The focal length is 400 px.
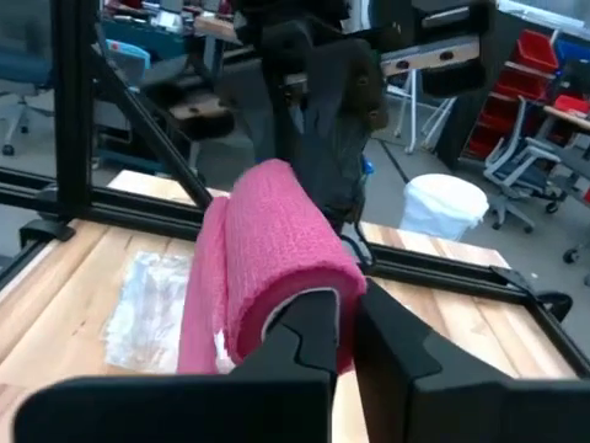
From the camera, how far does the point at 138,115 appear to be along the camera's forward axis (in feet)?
1.64

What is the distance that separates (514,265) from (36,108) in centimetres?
336.3

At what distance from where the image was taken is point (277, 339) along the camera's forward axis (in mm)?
69

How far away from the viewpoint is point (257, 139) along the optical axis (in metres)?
0.19

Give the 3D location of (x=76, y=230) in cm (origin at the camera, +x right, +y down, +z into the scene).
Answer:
(-29.5, 1.3, 54.3)

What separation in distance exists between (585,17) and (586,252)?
2.49m

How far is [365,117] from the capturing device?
8.02 inches

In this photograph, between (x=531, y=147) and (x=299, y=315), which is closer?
(x=299, y=315)

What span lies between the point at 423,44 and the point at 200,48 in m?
2.19

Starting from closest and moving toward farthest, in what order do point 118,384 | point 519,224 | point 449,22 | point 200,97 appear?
point 118,384 < point 449,22 < point 200,97 < point 519,224

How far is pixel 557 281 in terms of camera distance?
262.8 cm

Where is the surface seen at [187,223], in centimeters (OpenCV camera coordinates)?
(-15.8, 0.3, 59.2)

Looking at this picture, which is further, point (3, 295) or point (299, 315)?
point (3, 295)

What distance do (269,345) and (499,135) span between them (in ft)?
13.93

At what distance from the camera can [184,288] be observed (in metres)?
0.48

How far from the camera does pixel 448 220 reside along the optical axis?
1.71 m

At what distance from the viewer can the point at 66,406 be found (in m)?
0.04

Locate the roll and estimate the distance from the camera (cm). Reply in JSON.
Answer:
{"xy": [279, 247], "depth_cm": 9.9}
